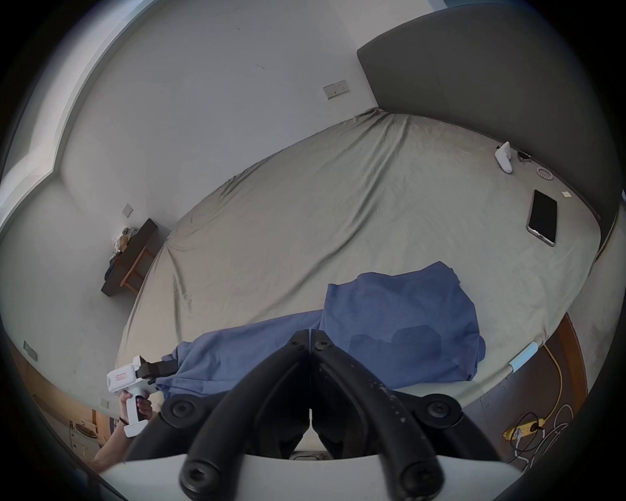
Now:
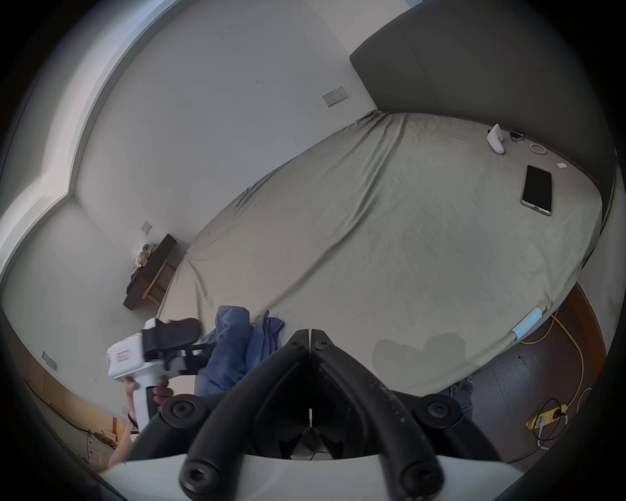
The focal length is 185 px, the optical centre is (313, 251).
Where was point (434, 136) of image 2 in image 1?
[439, 143]
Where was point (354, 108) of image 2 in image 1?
[355, 104]
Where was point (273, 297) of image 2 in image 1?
[260, 307]
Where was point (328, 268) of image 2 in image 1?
[322, 279]
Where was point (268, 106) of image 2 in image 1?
[265, 92]
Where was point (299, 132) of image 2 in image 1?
[294, 122]
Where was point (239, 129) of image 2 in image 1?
[231, 114]
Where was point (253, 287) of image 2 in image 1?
[237, 290]
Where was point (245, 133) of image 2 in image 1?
[237, 118]
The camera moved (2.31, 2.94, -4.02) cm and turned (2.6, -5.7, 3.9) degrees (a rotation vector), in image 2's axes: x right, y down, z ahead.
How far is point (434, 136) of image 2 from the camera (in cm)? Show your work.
Match in image 1: (439, 143)
Lens distortion: too large to triangulate
Depth by eye: about 47.5 cm
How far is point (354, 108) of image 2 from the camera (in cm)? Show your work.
Match in image 1: (355, 104)
Lens distortion: too large to triangulate
Depth by eye: about 111.2 cm
